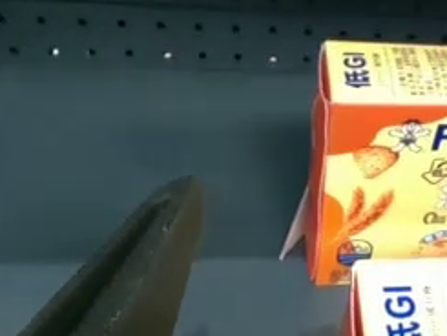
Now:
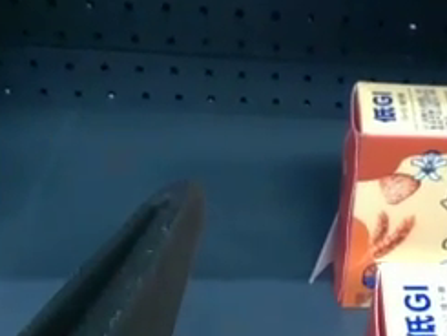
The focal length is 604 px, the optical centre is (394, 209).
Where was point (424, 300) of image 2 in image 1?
[407, 303]
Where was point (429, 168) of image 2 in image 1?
[409, 139]
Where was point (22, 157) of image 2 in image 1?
out of view
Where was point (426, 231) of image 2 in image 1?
[405, 205]
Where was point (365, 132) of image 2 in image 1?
[336, 100]
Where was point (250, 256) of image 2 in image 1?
[214, 231]
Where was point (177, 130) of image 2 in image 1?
[129, 90]
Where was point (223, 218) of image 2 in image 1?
hidden
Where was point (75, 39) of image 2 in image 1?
out of view
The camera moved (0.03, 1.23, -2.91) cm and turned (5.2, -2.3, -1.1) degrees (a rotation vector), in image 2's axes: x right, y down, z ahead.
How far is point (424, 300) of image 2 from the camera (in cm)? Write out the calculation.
Match in image 1: (407, 303)
Lens distortion: small
Without the rotation = (407, 303) rotated by (-5.2, 2.3, 1.1) degrees = (429, 361)
Disparity in y = 361 - 300 = 61 px
Pixels from centre = 361 - 209 = 152 px
Depth = (focal length · move down - pixels from centre · move ahead) / disparity = (604 · 1.23 - 152 · (-2.91)) / 61 = (742.92 - (-442.32)) / 61 = 1185.24 / 61 = 19.4 cm
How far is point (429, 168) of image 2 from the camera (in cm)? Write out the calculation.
Match in image 1: (409, 139)
Lens distortion: small
Without the rotation = (409, 139) rotated by (-5.2, 2.3, 1.1) degrees = (434, 195)
Disparity in y = 195 - 168 = 27 px
Pixels from centre = 195 - 209 = -14 px
Depth = (focal length · move down - pixels from centre · move ahead) / disparity = (604 · 1.23 - (-14) · (-2.91)) / 27 = (742.92 - 40.74) / 27 = 702.18 / 27 = 26.0 cm
